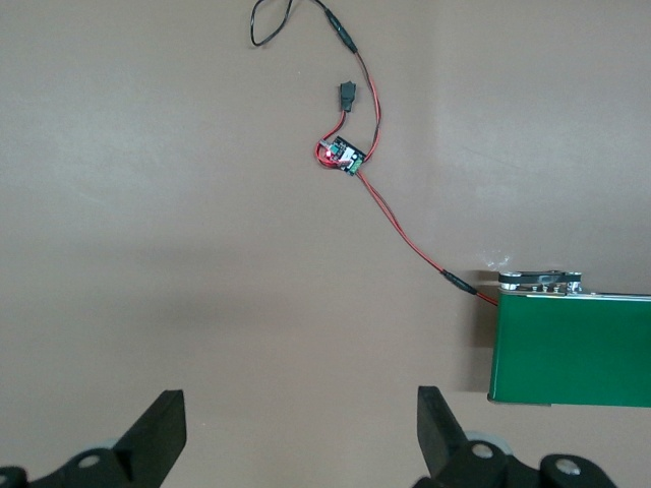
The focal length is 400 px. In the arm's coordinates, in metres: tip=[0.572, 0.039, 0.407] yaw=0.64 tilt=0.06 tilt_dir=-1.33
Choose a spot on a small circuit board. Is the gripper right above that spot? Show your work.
Small circuit board: pixel (344, 153)
Going straight down, the gripper lands at: (328, 250)
Gap right in the image ≈ 0.025 m
Gap up in the image ≈ 0.137 m
Image right, in the arm's axes = (cos(yaw), sin(yaw)) = (cos(0.64), sin(0.64)) = (0.802, 0.597)
Image up, in the arm's axes = (-sin(yaw), cos(yaw)) = (-0.597, 0.802)
Move = gap right · image right + gap up · image up = 0.025 · (0.802, 0.597) + 0.137 · (-0.597, 0.802) = (-0.062, 0.125) m
New position = tip + move = (0.572, 0.039) + (-0.062, 0.125) = (0.510, 0.164) m
Length of the move = √((-0.062)² + 0.125²) = 0.140 m
Lined up (within 0.02 m)? 0.140 ≥ 0.02, so no
